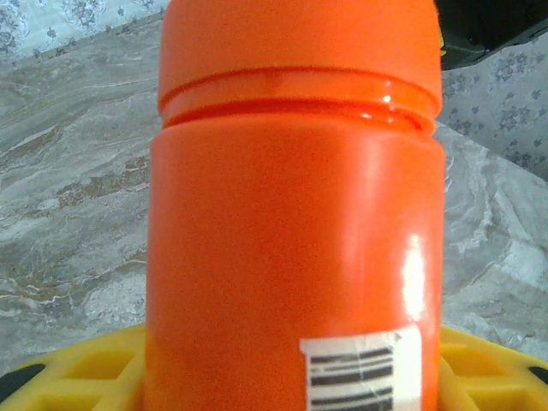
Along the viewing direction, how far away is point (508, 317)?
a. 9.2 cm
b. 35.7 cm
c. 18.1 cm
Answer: b
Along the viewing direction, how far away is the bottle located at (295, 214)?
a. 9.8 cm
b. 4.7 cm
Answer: b
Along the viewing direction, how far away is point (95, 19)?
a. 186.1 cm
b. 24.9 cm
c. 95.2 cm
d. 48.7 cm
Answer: d
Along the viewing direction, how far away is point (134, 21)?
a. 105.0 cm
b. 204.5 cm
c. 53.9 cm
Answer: c
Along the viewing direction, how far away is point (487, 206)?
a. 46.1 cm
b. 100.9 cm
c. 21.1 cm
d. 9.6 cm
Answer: a
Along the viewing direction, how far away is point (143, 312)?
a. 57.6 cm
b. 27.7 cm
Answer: b
